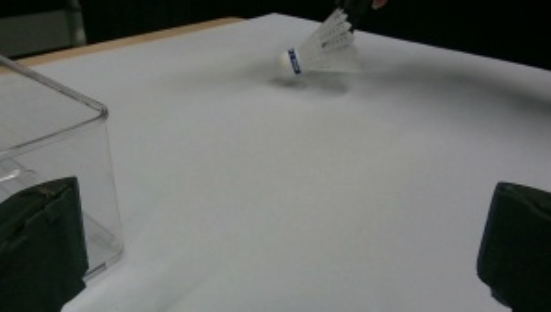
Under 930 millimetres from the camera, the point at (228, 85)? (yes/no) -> Yes
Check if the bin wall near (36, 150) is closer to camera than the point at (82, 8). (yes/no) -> Yes
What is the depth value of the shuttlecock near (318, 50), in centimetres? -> Maybe 40.6 centimetres.
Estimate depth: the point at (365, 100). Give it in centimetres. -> The depth is 41.3 centimetres.
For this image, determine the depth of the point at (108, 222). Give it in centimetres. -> Its depth is about 17.9 centimetres.
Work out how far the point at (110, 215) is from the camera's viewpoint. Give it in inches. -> About 7.0 inches from the camera.
